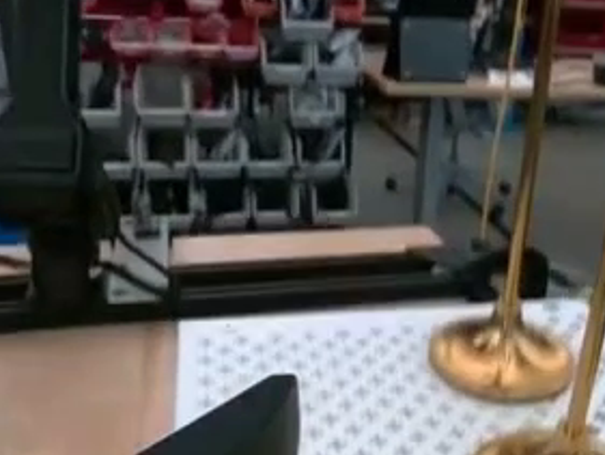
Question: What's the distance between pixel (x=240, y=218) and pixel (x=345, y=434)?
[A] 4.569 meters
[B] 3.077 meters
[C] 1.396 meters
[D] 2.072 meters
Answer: D

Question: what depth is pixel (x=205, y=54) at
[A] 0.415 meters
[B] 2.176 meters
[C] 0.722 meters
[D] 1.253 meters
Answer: B

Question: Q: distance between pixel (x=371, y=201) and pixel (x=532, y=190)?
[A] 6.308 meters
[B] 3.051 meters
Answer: B

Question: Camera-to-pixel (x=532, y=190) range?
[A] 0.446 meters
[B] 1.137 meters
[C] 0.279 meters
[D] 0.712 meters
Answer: C

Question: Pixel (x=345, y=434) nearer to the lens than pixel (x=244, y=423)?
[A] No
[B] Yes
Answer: A

